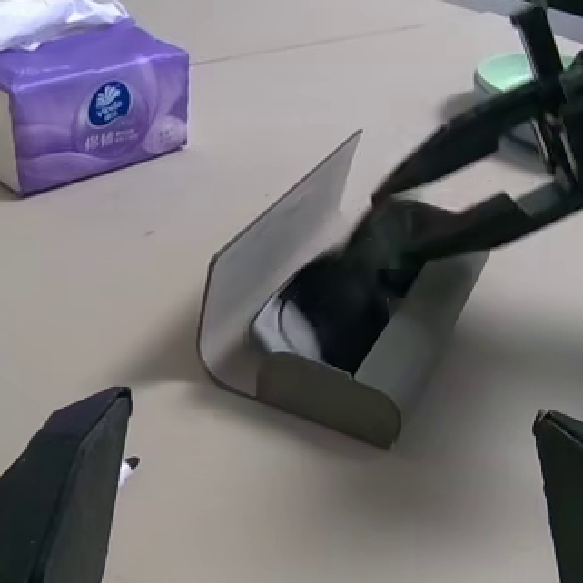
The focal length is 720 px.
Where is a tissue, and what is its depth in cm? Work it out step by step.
Location: (84, 104)
Opposite edges: (55, 6), (55, 186)
Apparent size = 186 - 6 = 180 px
True size: about 9.9 cm
Depth = focal length * true size / apparent size = 720 * 9.9 / 180 = 39.6 cm
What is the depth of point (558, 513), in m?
0.114
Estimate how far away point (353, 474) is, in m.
0.260
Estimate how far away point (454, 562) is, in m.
0.235
